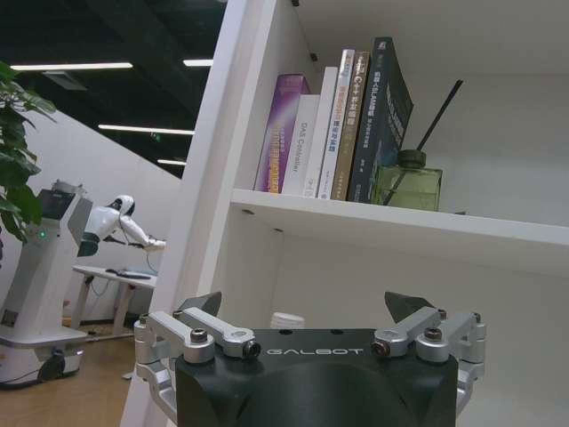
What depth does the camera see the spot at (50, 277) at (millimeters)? 2207 millimeters
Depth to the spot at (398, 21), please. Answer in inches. 21.2 inches
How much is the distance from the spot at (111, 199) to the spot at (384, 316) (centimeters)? 409.2 centimeters
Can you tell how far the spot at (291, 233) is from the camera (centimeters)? 63.1 centimeters
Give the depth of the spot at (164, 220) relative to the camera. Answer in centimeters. 478.1 centimeters
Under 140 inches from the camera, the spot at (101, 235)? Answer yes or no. yes
